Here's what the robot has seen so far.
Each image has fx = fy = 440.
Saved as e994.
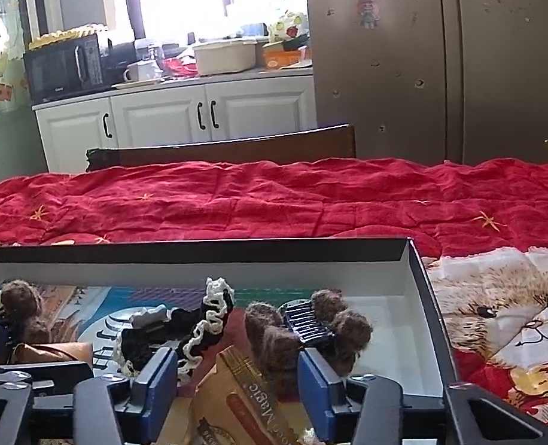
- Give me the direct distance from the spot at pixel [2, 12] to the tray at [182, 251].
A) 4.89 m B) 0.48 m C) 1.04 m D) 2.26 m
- D
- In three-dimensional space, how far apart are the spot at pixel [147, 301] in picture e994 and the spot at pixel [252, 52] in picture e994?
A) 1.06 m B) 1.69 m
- B
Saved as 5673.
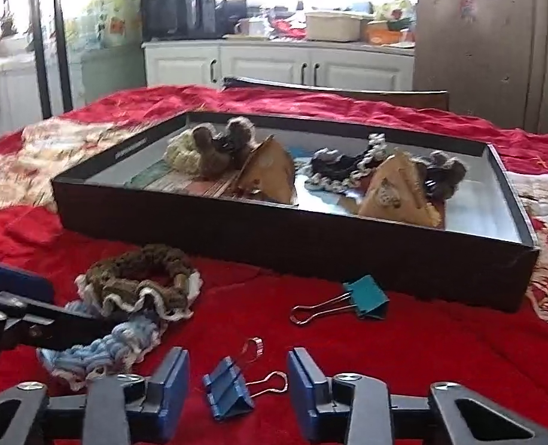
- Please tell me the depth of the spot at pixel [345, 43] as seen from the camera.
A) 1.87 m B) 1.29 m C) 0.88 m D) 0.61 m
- A
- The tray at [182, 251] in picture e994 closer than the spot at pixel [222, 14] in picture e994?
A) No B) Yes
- B
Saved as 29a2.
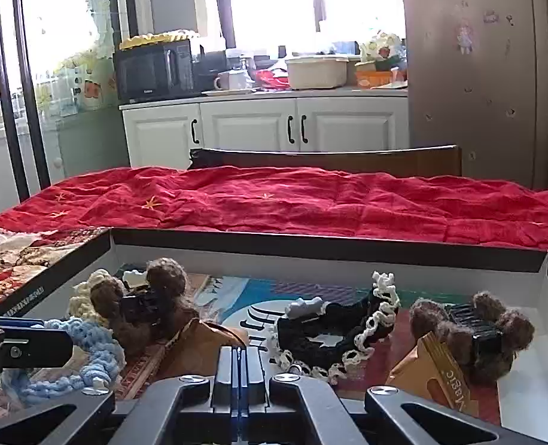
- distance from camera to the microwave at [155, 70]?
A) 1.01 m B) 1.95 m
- B
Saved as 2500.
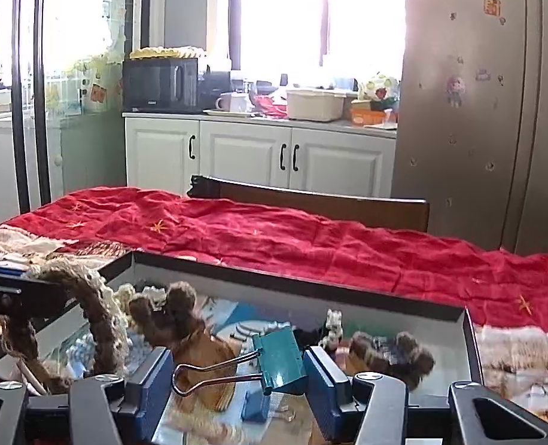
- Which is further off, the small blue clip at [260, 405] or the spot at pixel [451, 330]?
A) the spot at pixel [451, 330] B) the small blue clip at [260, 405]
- A
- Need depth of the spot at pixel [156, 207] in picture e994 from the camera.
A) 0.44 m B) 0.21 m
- A
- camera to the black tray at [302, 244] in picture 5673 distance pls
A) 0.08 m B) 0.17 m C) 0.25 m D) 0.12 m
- C
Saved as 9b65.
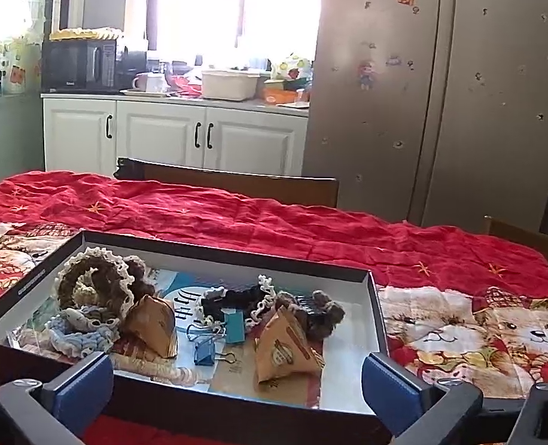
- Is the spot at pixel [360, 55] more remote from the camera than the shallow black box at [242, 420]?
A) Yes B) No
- A
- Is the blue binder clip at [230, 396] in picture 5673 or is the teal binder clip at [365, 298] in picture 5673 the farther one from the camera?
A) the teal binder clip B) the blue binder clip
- A
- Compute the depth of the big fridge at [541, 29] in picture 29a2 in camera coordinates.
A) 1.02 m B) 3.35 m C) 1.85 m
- A
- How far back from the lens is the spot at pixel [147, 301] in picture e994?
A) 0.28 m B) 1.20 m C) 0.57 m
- A
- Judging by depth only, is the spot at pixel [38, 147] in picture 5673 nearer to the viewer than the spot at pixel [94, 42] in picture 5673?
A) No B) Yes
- B
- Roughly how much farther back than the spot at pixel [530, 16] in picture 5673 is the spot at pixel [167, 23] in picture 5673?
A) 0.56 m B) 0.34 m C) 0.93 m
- C
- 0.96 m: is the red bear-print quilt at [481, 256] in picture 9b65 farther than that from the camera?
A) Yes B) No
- B
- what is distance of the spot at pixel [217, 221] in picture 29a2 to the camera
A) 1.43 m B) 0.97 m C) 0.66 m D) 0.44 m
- D
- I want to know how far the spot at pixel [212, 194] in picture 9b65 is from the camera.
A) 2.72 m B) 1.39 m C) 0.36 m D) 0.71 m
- D
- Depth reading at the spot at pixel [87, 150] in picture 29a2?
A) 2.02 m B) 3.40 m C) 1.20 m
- A
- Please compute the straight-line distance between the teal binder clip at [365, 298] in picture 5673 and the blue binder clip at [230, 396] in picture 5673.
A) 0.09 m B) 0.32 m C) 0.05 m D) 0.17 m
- A
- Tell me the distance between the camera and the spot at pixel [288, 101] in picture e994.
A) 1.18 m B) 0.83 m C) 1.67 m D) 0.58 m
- C
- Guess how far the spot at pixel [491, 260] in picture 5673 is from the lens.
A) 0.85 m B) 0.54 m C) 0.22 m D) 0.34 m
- C
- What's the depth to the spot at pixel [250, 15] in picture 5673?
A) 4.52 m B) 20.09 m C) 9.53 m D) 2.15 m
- D
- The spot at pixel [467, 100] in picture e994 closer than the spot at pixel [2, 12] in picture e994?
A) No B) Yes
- B
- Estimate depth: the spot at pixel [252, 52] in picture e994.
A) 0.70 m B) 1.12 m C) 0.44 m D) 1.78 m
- D
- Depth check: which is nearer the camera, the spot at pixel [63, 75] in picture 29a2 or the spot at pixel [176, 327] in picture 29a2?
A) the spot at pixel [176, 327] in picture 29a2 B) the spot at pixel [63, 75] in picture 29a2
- A
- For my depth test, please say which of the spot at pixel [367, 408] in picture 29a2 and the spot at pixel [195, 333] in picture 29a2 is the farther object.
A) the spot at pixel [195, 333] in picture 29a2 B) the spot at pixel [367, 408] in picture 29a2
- A
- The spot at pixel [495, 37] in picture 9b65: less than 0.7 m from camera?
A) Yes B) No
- B
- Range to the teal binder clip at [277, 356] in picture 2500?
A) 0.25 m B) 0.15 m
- B
